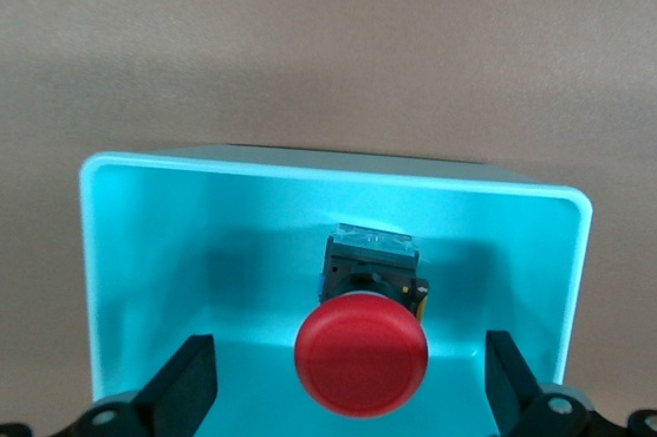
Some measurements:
- Is the width of the red button at (360, 349) above 0.6 inches?
- yes
- Estimate the camera's range to the red button at (360, 349).
- Along the camera's viewing axis, the red button at (360, 349) is 4.9 inches out.
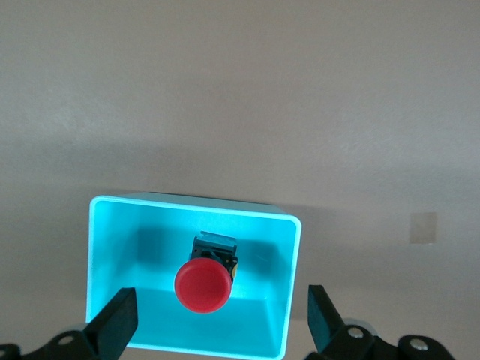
- Estimate the camera's range to the red button at (202, 280).
- Along the camera's viewing axis, the red button at (202, 280) is 7.4 inches out.
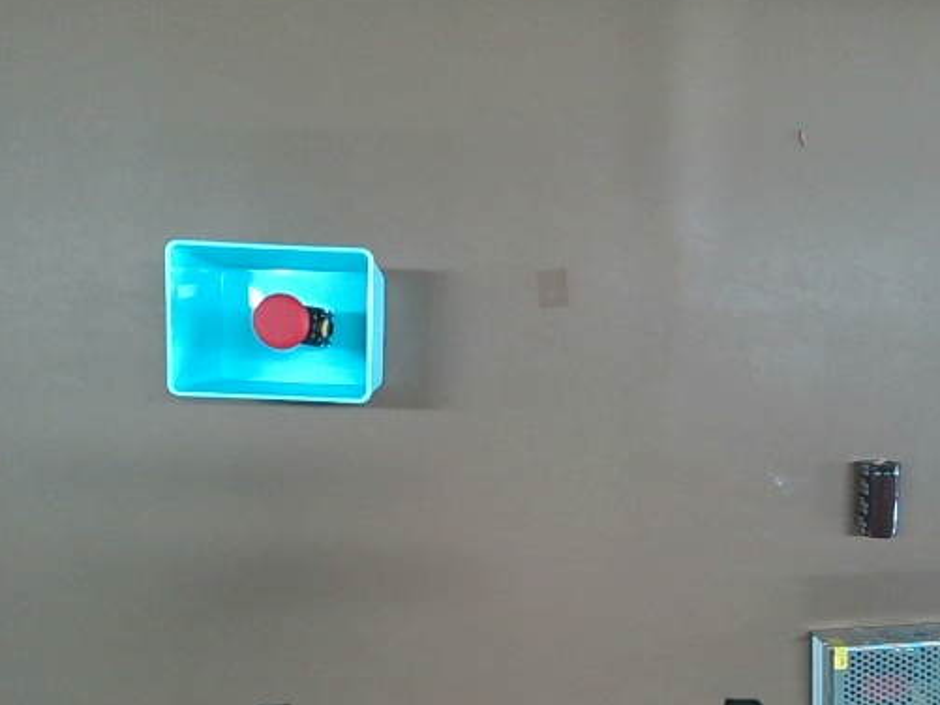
- Estimate the camera's range to the red button at (280, 319).
- Along the camera's viewing axis, the red button at (280, 319) is 19.7 inches out.
